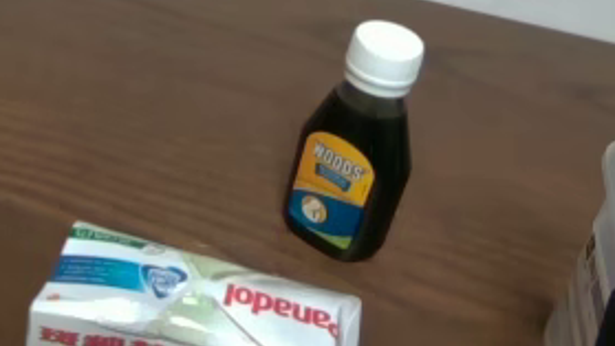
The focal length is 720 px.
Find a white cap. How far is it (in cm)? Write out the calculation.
Position in the image: (380, 62)
Edges: (349, 47), (418, 70)
Size in the image = √((418 − 349)² + (70 − 47)²) = 73 px
Actual size ≈ 3.0 cm
Distance = focal length × actual size / size in the image = 720 × 3.0 / 73 = 29.6 cm
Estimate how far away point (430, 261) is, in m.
0.351
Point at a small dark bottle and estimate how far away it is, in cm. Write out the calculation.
Position in the image: (351, 170)
Edges: (307, 122), (408, 155)
Size in the image = √((408 − 307)² + (155 − 122)²) = 106 px
Actual size ≈ 4.6 cm
Distance = focal length × actual size / size in the image = 720 × 4.6 / 106 = 31.2 cm
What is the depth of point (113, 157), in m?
0.380
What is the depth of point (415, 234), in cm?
36.6
